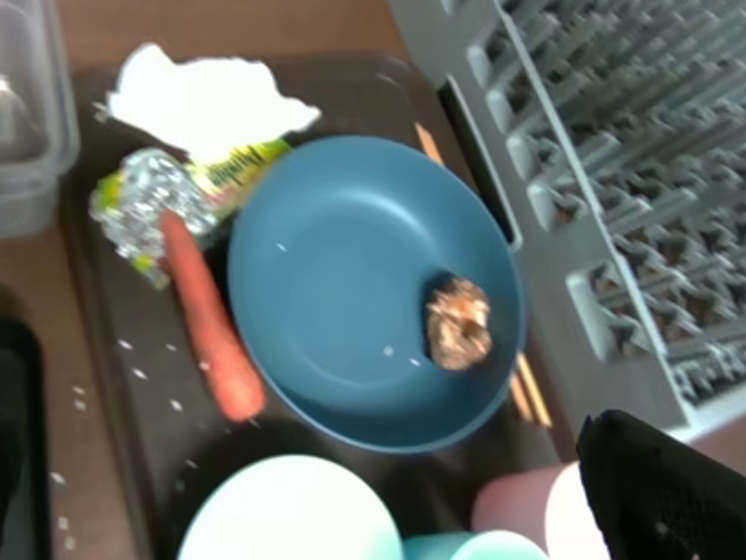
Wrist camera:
1. If you compare how far the blue plate at <364, 222> and the brown tray at <181, 449> are from the gripper's fingertips, which one is closer?
the brown tray
2. Horizontal position check: is the blue plate at <364, 222> right or left of the carrot in the image?
right
3. Would the fingertips end up beyond the carrot if the gripper moved forward exactly 10cm?
no
4. Which direction on screen, down or up, brings the blue plate at <364, 222> to the carrot?
down
